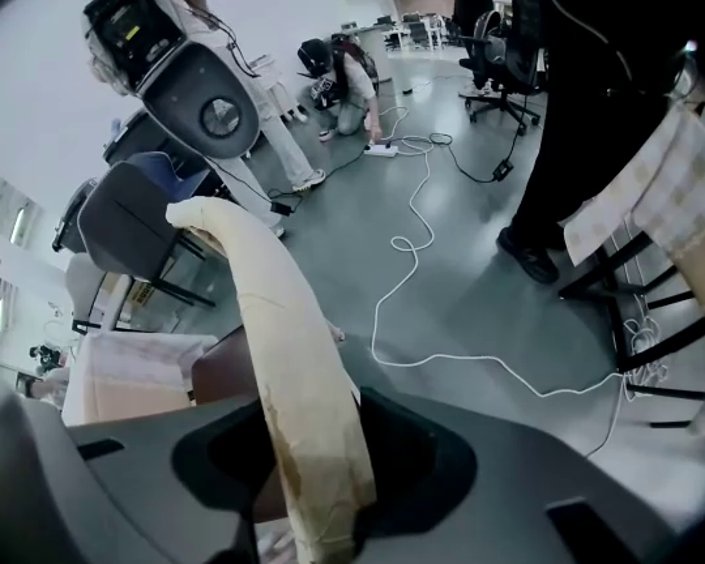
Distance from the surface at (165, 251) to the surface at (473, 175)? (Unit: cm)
161.0 centimeters
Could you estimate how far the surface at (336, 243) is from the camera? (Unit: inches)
38.0 inches
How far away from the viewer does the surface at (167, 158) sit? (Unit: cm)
88.0 centimeters
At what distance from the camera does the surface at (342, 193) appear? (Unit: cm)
111.8 centimeters
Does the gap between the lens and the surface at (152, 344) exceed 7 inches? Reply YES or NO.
YES
